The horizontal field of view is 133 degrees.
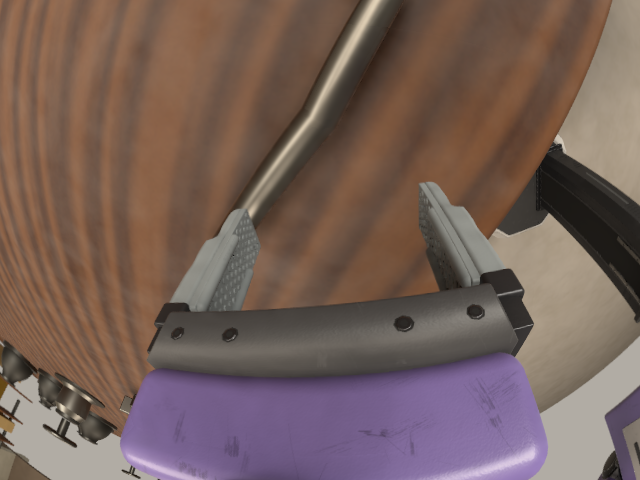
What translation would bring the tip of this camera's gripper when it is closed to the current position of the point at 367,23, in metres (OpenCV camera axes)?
(0.016, -0.096, -0.045)

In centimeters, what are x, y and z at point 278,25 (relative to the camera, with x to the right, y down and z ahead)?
(-2.4, -12.6, 12.6)

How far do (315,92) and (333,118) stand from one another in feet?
0.058

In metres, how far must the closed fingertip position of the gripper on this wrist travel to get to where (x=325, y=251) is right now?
0.070

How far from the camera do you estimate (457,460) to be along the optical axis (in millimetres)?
31

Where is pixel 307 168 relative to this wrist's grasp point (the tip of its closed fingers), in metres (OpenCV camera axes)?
(-0.016, -0.035, 0.027)

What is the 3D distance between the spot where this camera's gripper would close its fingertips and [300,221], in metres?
0.056

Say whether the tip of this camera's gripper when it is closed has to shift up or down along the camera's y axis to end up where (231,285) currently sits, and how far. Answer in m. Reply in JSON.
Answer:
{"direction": "down", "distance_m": 0.034}

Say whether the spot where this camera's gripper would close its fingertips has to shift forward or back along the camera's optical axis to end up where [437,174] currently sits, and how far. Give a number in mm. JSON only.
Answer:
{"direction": "forward", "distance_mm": 23}

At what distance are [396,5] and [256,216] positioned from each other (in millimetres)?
154

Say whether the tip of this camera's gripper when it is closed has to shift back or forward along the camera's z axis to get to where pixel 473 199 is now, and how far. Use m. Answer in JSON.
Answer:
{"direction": "forward", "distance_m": 0.032}

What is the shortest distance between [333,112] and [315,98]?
0.041 ft

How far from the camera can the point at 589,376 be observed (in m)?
2.610

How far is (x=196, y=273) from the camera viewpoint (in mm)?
107

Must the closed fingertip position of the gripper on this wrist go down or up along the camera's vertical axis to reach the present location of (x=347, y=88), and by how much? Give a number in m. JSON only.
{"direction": "up", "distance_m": 0.067}

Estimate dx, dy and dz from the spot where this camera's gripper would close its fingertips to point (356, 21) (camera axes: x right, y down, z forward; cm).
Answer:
(1.1, -9.8, -4.4)

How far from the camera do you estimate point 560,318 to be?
5.235 feet

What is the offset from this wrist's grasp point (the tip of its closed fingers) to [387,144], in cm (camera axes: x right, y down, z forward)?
(3.6, -4.8, 1.4)

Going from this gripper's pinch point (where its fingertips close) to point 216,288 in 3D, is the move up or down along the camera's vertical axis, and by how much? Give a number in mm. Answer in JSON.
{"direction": "down", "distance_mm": 33}

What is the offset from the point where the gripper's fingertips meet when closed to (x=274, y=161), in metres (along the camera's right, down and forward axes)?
(-0.035, -0.033, 0.003)
